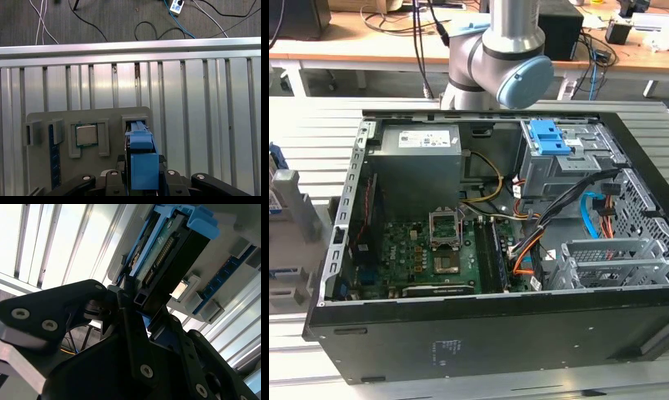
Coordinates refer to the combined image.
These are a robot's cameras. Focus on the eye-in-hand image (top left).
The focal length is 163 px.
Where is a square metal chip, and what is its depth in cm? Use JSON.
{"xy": [86, 135], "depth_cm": 25.9}
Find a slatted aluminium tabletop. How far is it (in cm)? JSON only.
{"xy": [195, 102], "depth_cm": 28.2}
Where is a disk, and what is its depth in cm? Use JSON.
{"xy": [141, 135], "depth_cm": 13.6}
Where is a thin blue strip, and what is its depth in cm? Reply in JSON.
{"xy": [52, 157], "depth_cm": 24.4}
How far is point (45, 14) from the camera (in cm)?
112.9
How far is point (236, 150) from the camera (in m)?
0.28
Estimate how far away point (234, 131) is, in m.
0.28
